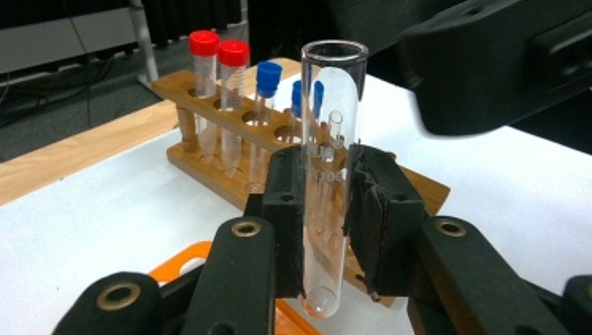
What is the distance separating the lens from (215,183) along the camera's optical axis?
298mm

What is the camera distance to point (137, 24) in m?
1.513

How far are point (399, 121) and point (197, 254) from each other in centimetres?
29.6

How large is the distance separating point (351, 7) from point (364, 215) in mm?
66

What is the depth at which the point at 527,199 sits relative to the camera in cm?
31.7

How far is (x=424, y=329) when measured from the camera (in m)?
0.067

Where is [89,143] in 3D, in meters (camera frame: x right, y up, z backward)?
(-0.233, 0.027, -0.384)

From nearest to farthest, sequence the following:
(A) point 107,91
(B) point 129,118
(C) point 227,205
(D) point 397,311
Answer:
(D) point 397,311, (C) point 227,205, (B) point 129,118, (A) point 107,91

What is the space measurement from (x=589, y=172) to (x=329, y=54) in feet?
1.347

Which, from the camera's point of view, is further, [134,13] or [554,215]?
[134,13]

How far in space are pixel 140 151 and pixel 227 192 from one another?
11.9 centimetres

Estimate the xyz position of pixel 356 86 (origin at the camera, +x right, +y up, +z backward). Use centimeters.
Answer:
(1.2, 1.6, -6.6)

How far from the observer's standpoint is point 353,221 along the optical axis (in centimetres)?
8.9

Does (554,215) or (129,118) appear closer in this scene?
(554,215)

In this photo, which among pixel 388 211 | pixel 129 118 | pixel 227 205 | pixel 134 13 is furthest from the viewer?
pixel 134 13

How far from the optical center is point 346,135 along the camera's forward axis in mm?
72

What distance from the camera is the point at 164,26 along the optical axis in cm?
209.7

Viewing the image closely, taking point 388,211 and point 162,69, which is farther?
point 162,69

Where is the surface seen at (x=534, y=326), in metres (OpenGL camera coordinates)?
(0.033, -0.022, -0.048)

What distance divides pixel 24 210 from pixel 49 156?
10.7 centimetres

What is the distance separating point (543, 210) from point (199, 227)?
0.985 feet

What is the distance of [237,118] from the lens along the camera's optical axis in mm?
245

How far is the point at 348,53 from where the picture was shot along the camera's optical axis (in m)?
0.065
